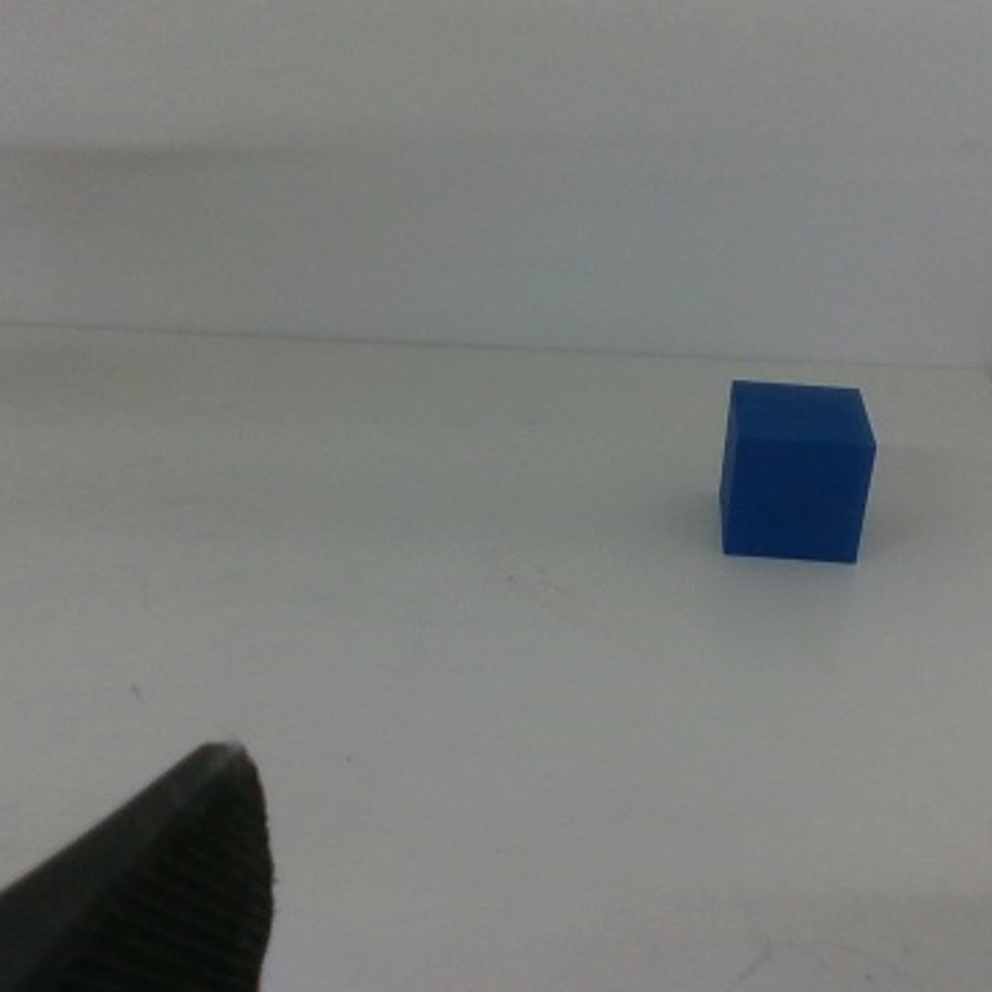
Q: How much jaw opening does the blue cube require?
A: Around 2.0 in.
